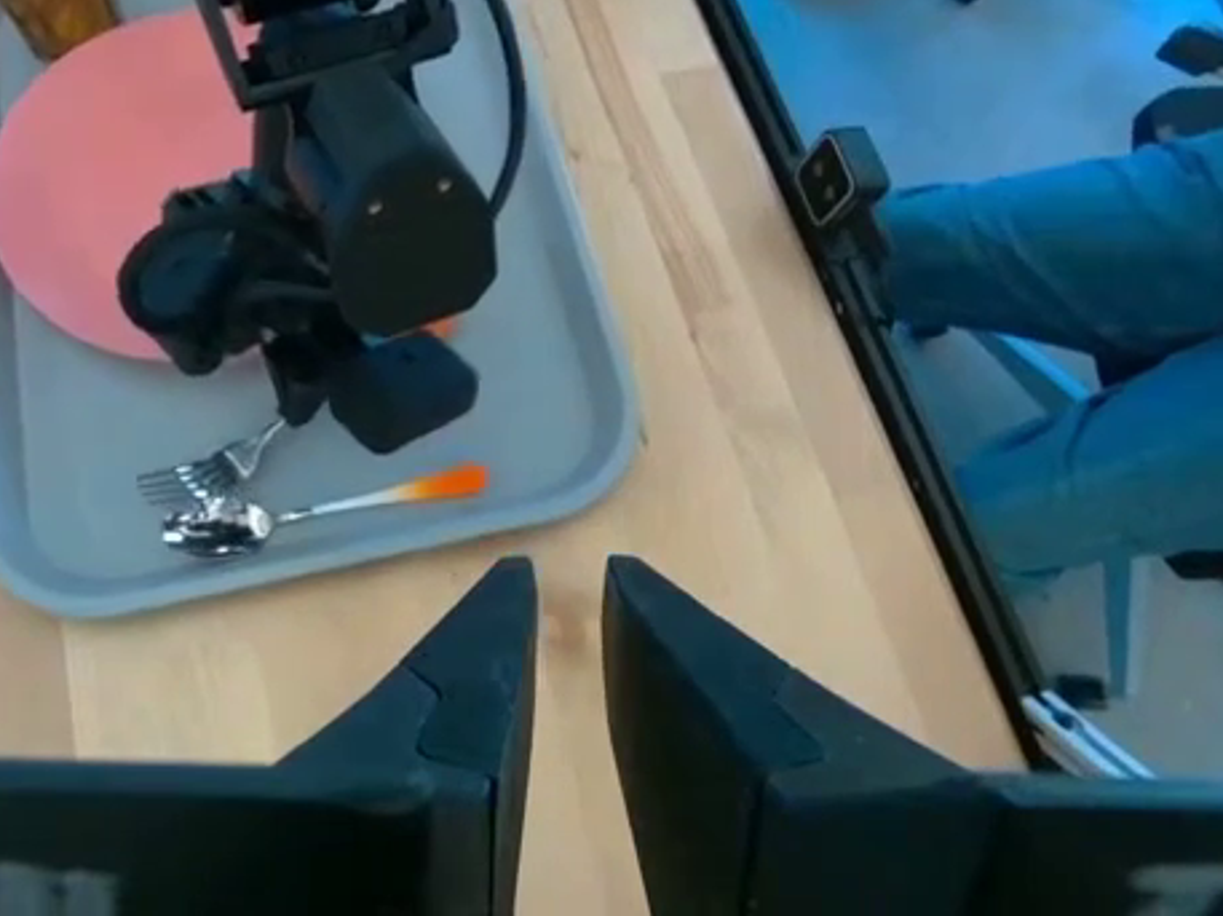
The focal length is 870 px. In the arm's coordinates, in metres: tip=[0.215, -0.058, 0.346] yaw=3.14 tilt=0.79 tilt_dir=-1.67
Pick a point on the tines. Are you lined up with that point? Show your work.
Tines: at (191, 475)
Going straight down, the gripper lands at: (447, 782)
Offset right in the picture ≈ -0.142 m
Offset up in the picture ≈ 0.156 m
Picture right, in the arm's axes = (cos(yaw), sin(yaw)) = (cos(3.14), sin(3.14)) = (-1.000, 0.002)
Picture up, in the arm's axes = (-sin(yaw), cos(yaw)) = (-0.002, -1.000)
Move = offset right × picture right + offset up × picture up = -0.142 × (-1.000, 0.002) + 0.156 × (-0.002, -1.000) = (0.142, -0.156) m
Goal = tip + move = (0.215, -0.058) + (0.142, -0.156) = (0.357, -0.214) m
Length of the move = √(0.142² + (-0.156)²) = 0.211 m
Lined up (within 0.02 m)? 0.211 ≥ 0.02, so no
